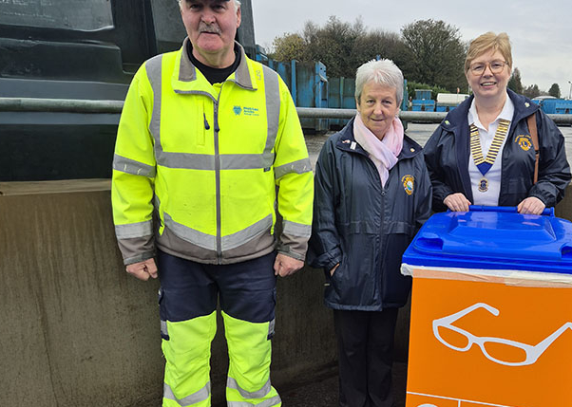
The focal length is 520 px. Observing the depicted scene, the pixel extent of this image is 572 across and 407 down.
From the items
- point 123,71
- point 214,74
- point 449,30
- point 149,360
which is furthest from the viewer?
point 449,30

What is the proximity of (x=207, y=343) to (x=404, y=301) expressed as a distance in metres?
0.84

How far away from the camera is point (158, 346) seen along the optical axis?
2.41 m

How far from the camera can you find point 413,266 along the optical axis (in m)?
1.61

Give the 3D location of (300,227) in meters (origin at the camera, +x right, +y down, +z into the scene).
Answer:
(0.06, 0.10, 2.10)

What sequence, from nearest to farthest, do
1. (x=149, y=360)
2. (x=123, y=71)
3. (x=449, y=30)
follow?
(x=149, y=360) < (x=123, y=71) < (x=449, y=30)

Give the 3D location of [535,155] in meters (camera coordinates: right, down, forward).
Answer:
(1.07, -0.21, 2.13)

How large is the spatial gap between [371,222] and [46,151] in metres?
1.76

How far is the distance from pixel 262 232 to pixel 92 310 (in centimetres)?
81

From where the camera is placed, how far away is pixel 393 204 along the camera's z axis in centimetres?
211

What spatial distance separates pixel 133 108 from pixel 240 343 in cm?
99

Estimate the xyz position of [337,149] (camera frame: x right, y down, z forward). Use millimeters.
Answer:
(219, -222, 2152)

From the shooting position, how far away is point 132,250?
2.00 metres

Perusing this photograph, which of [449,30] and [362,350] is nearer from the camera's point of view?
[362,350]

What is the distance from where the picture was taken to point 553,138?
6.97ft

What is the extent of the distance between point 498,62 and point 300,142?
2.93 ft

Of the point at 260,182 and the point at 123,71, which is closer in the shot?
the point at 260,182

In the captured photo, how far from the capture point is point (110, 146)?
9.91ft

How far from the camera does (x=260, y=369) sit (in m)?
2.17

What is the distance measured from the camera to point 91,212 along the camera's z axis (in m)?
2.24

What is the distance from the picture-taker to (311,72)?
28.7ft

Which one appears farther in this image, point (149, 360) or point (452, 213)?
point (149, 360)

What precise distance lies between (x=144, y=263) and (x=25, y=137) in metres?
1.20
